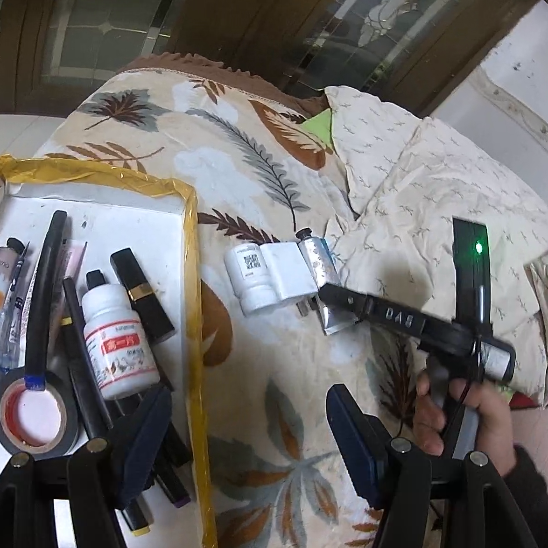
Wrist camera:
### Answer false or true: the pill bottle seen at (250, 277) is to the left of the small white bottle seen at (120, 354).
false

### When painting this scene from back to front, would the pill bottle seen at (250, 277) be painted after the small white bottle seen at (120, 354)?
no

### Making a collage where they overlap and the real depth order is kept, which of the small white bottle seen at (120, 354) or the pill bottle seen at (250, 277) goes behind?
the pill bottle

